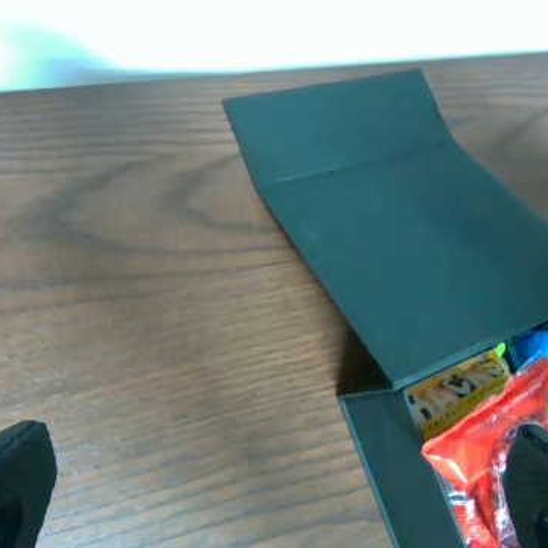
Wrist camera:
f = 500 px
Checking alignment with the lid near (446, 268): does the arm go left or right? right
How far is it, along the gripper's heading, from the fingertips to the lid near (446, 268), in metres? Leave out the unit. 0.237
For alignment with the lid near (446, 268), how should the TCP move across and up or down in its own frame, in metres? right 0.117, down 0.074
